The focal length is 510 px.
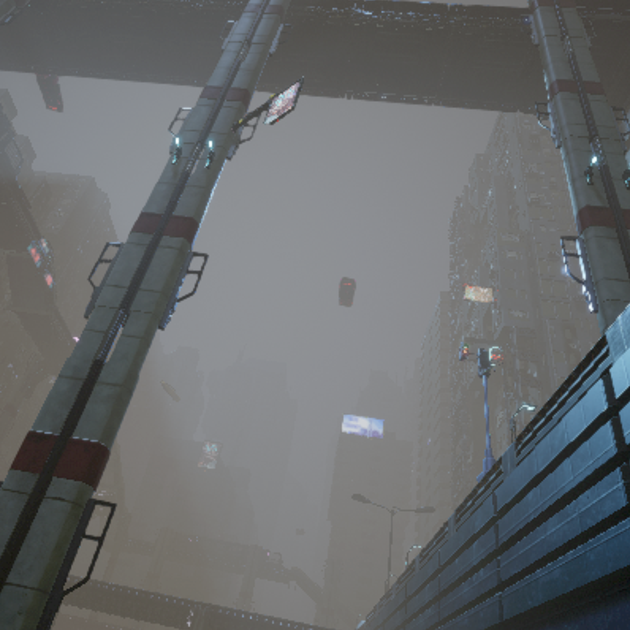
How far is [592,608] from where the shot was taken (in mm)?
9172

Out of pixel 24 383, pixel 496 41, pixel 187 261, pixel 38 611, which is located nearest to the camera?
pixel 38 611

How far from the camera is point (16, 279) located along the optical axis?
54.8 meters

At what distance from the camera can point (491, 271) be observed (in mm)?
60345

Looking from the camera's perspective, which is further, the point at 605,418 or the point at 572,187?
the point at 572,187

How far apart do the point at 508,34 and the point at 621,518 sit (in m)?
32.6

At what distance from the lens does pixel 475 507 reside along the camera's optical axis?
56.8 ft

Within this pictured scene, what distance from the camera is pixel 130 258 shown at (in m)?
16.7

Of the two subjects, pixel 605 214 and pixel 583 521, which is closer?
pixel 583 521

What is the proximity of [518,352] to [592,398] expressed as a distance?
1699 inches

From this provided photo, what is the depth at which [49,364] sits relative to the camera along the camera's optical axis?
206 feet

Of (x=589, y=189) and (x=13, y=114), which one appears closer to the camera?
(x=589, y=189)

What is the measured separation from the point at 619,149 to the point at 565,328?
3275 cm

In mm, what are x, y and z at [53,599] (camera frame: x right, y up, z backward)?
(-5804, -6288, -9958)

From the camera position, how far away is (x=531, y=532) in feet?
38.9

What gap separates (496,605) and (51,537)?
1130 cm

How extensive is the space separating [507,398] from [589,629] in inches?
1718

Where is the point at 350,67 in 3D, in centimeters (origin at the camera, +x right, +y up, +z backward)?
(204, 1584, -3609)

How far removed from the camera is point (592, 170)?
69.1 feet

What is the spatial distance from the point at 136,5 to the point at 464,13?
20.5 metres

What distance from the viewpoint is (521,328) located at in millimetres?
53342

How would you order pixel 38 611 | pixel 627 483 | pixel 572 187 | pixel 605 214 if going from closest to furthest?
pixel 627 483
pixel 38 611
pixel 605 214
pixel 572 187

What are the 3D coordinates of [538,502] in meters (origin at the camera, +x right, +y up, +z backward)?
(5.10, -4.39, -11.72)
